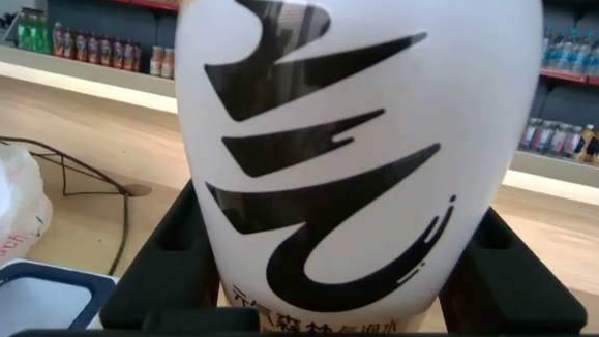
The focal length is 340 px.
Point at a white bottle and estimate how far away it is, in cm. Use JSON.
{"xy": [353, 101], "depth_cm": 5.2}
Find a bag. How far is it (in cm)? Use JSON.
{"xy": [10, 209], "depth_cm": 31.2}
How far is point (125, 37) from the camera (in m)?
1.965
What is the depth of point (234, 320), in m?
0.060
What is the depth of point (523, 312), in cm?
6.4
